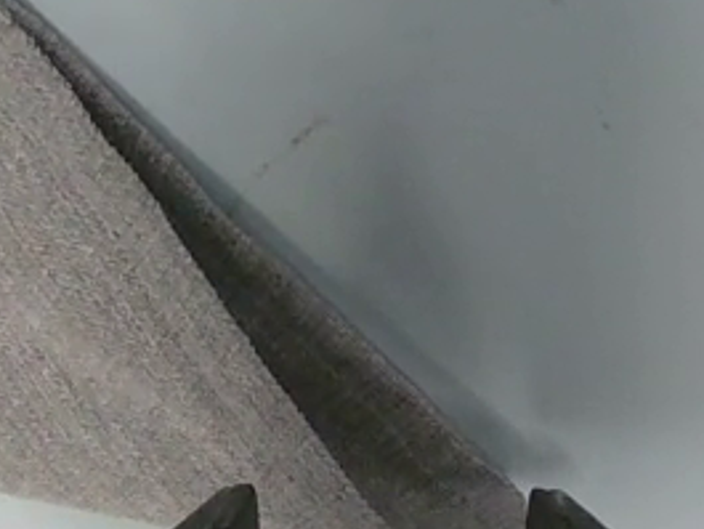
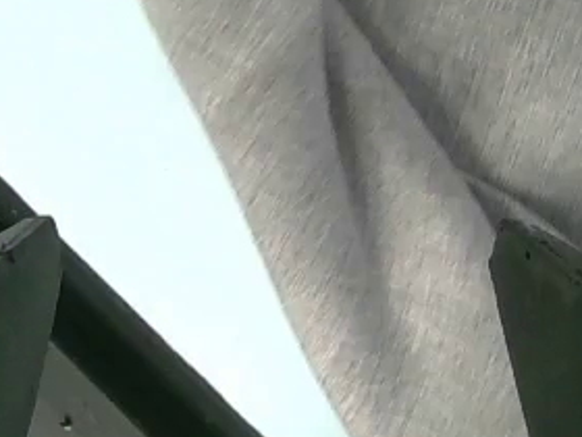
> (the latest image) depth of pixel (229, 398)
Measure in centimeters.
Maybe 29.1 centimeters.
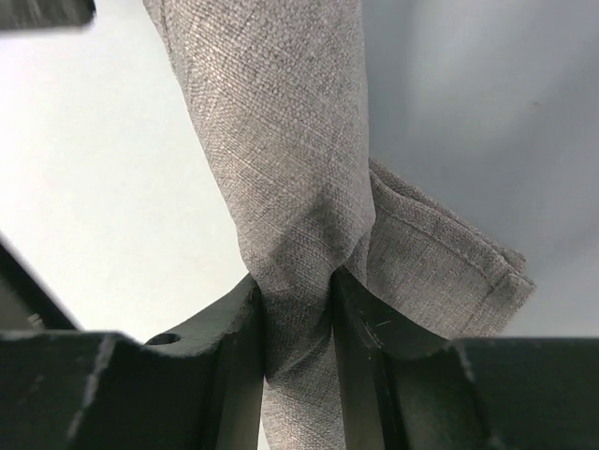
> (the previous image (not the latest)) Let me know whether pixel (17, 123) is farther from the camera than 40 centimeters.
No.
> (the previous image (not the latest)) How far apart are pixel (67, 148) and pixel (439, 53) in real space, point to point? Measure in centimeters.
It's about 13.0 centimeters.
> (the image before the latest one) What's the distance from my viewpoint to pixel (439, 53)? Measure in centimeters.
I'd estimate 20.5 centimeters.
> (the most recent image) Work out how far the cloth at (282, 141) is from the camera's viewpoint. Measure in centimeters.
I'd estimate 10.2 centimeters.
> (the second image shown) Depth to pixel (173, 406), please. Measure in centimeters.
Close to 30.4 centimeters.
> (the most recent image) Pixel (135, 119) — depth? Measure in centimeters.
About 19.4 centimeters.
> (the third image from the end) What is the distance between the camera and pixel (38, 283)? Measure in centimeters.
Approximately 19.3 centimeters.
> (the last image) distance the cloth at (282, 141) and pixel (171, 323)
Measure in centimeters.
approx 16.8 centimeters
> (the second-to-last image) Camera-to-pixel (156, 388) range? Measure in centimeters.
The depth is 30.4 centimeters.
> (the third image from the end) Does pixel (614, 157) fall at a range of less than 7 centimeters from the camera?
No.
